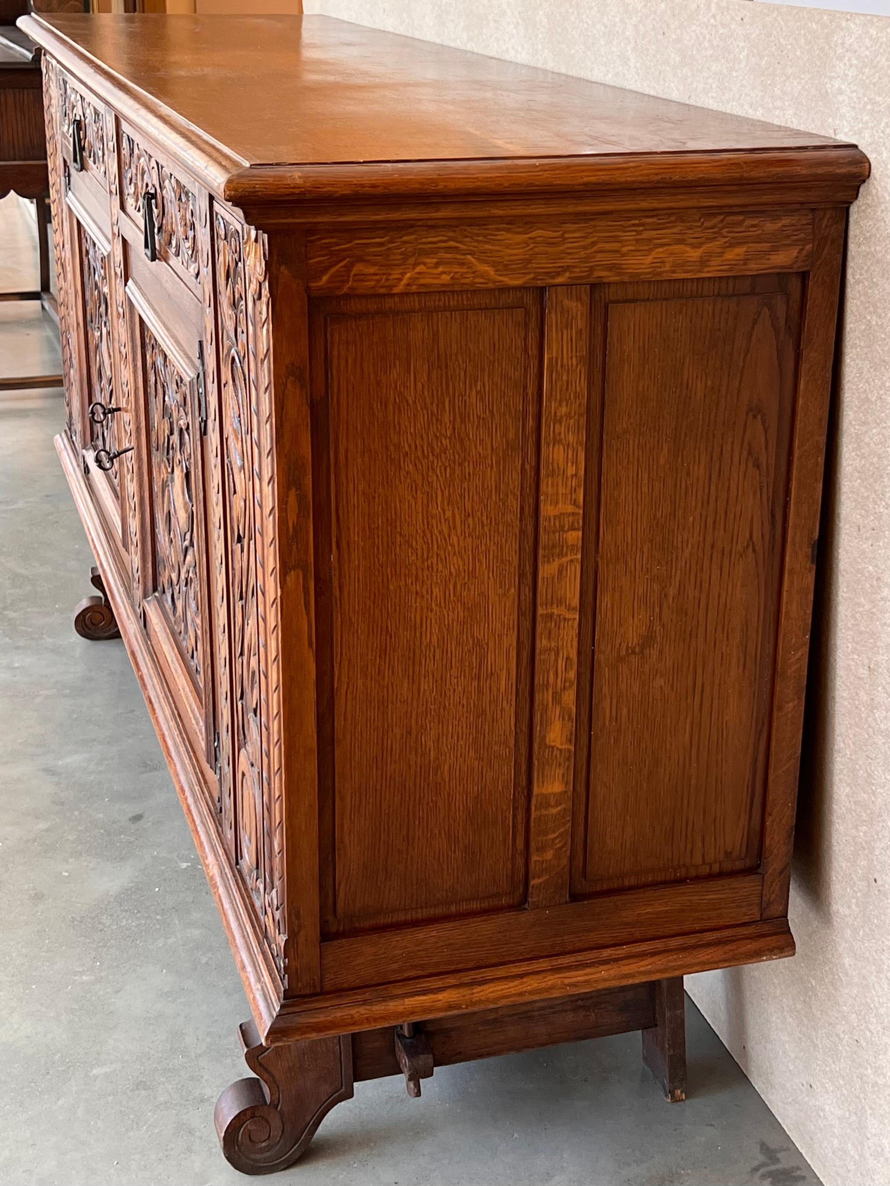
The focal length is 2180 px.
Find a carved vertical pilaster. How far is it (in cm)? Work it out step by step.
Pixel: (255, 569)
Endpoints: (225, 213), (284, 979)
Apparent size = √((284 − 225)² + (979 − 213)²) = 768 px
Physical size ≈ 70.4 cm
Distance = focal length × physical size / apparent size = 2180 × 70.4 / 768 = 199.8 cm
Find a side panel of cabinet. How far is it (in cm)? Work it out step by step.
Pixel: (425, 598)
Endpoints: (421, 916), (430, 299)
Apparent size = √((430 − 421)² + (916 − 299)²) = 617 px
Physical size ≈ 55.7 cm
Distance = focal length × physical size / apparent size = 2180 × 55.7 / 617 = 196.8 cm
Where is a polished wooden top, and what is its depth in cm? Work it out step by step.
Pixel: (383, 98)
Endpoints: (22, 22), (827, 146)
Apparent size = √((827 − 22)² + (146 − 22)²) = 814 px
Physical size ≈ 81.7 cm
Distance = focal length × physical size / apparent size = 2180 × 81.7 / 814 = 218.8 cm
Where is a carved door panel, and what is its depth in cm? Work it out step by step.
Pixel: (174, 496)
Endpoints: (136, 254), (212, 800)
Apparent size = √((212 − 136)² + (800 − 254)²) = 551 px
Physical size ≈ 62.2 cm
Distance = focal length × physical size / apparent size = 2180 × 62.2 / 551 = 246.1 cm
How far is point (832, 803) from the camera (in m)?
2.109
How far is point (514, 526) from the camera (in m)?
1.970
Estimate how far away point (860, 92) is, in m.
1.926
